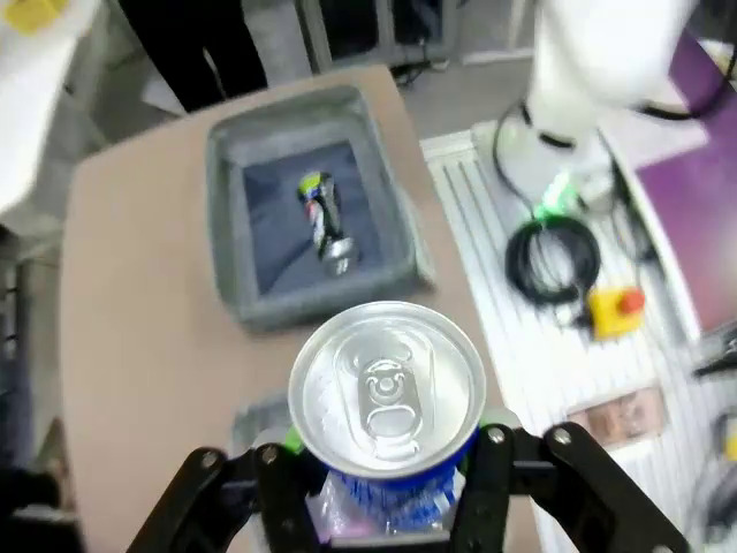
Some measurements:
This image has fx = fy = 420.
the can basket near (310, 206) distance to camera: 505 millimeters.
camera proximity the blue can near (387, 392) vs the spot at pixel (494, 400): The blue can near (387, 392).
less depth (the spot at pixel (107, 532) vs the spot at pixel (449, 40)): The spot at pixel (107, 532).
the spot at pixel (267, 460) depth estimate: 101 millimeters.
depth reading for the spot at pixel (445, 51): 1671 millimeters.
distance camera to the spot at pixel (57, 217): 1525 millimeters.
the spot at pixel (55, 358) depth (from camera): 1467 millimeters.
